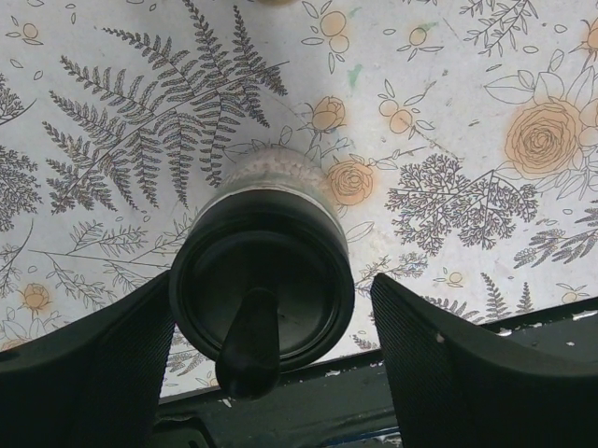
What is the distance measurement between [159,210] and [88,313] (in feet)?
0.30

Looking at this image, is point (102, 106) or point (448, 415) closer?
point (448, 415)

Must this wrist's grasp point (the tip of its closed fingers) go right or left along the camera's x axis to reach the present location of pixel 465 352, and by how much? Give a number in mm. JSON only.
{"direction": "right", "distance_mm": 41}

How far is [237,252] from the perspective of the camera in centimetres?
12.3

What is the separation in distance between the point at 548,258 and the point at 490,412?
212mm

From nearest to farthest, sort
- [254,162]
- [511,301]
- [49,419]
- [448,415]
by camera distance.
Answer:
[49,419] → [448,415] → [254,162] → [511,301]

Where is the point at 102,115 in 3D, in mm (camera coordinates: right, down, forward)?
(-109, -60, 217)

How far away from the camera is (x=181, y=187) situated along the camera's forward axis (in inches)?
9.08

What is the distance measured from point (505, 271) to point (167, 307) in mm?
205

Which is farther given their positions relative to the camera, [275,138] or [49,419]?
[275,138]

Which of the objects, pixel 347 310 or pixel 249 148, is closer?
pixel 347 310

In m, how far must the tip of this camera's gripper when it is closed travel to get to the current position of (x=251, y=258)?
0.03

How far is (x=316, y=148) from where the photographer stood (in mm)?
223

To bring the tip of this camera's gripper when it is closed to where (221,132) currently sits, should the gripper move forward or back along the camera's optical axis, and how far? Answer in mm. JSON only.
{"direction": "forward", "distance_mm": 71}

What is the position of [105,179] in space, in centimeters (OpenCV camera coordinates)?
(-11.3, -2.6, 22.9)

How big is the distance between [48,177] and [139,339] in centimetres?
17.2

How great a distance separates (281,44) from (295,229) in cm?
12.5

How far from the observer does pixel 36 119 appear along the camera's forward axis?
0.713ft

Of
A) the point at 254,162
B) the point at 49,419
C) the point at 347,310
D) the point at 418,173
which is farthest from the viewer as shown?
the point at 418,173

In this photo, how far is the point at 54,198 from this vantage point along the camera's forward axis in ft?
0.76

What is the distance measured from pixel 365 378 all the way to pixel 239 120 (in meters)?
0.19

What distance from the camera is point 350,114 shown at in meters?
0.22

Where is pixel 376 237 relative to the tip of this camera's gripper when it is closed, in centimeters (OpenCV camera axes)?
(5.4, -1.2, 9.2)

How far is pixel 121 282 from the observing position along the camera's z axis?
0.25m

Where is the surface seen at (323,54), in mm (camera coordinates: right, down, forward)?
(12, -87, 207)

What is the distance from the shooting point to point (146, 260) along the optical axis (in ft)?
0.81

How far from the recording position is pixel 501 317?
0.26 metres
